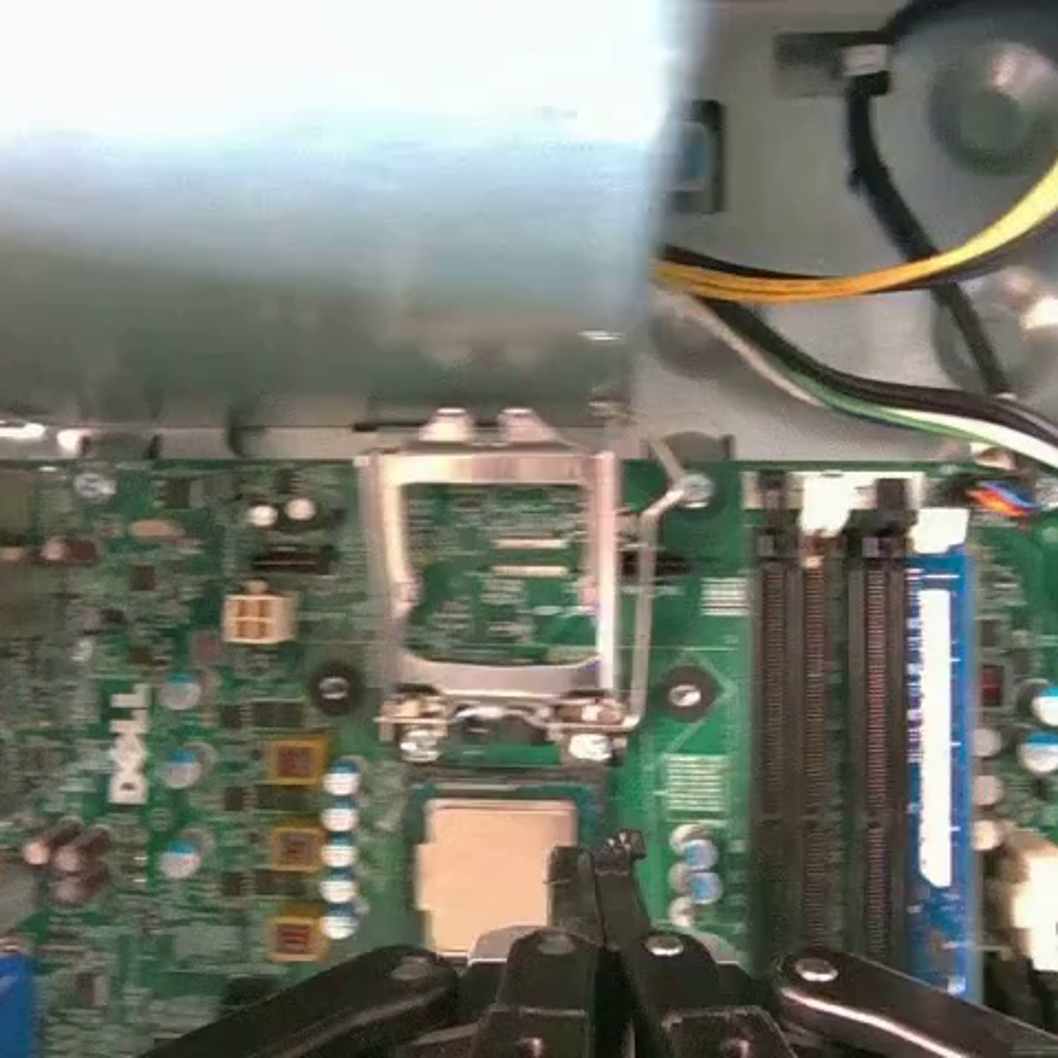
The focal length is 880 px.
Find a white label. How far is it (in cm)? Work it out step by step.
Pixel: (935, 607)
Endpoints: (934, 591), (934, 884)
Apparent size = 884 - 591 = 293 px
True size: about 5.4 cm
Depth = focal length * true size / apparent size = 880 * 5.4 / 293 = 16.2 cm
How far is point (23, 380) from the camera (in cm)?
15.5
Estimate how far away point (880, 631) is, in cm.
17.4
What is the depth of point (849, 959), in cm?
10.4
